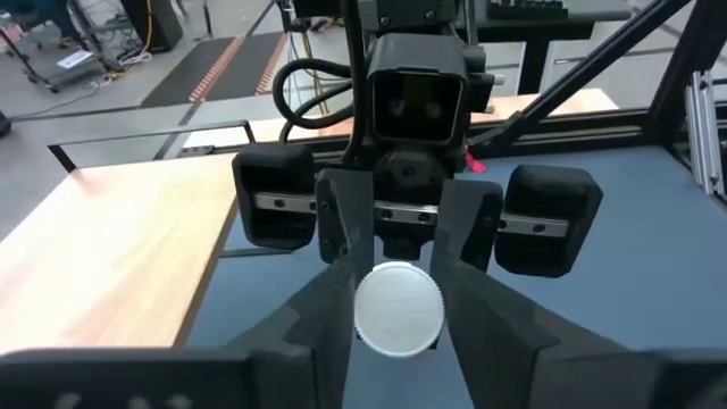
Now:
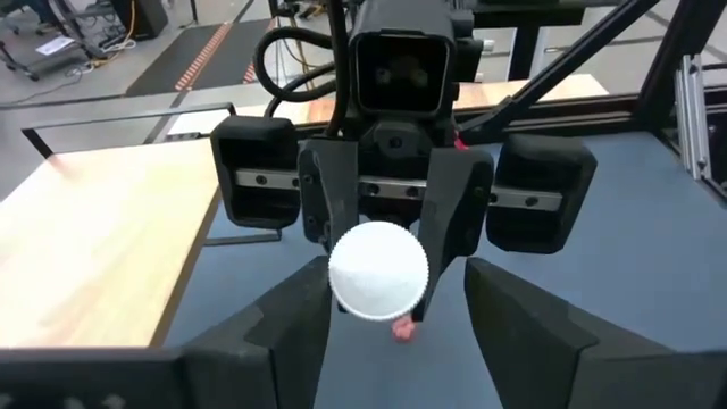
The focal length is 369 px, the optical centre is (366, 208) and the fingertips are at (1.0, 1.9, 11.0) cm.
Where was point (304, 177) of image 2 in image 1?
[322, 204]
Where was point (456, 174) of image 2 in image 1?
[467, 206]
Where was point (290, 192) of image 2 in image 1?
[306, 215]
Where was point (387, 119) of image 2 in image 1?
[401, 149]
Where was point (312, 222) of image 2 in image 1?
[328, 244]
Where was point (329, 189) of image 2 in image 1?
[346, 218]
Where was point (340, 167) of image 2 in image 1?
[356, 196]
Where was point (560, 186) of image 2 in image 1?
[567, 214]
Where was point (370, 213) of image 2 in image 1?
[383, 235]
